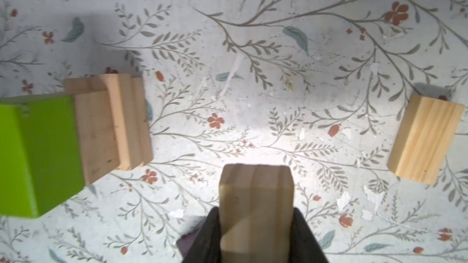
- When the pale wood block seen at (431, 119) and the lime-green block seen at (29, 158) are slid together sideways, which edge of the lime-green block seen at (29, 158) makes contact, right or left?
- Right.
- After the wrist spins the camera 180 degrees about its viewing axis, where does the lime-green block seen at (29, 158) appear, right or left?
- Right.
